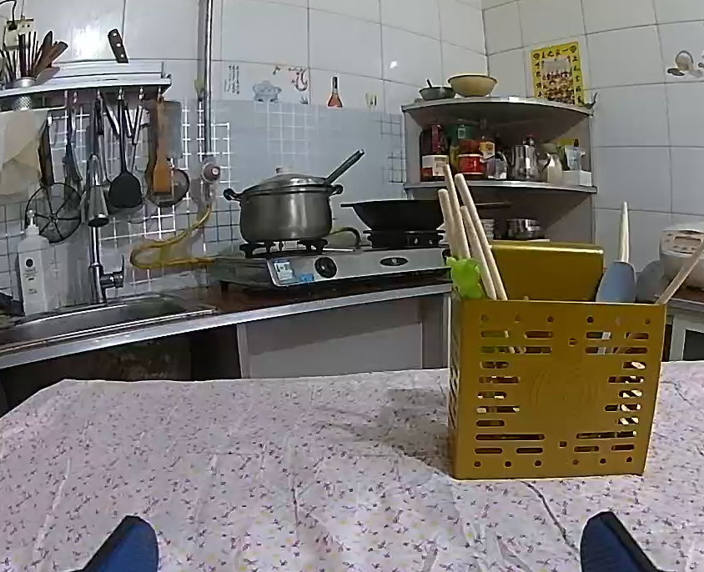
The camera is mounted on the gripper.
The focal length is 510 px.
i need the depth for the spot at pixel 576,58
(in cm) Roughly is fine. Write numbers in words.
one hundred eighty-seven centimetres
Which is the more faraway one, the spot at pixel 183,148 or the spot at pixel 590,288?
the spot at pixel 183,148
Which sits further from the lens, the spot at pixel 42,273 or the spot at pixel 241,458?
the spot at pixel 42,273
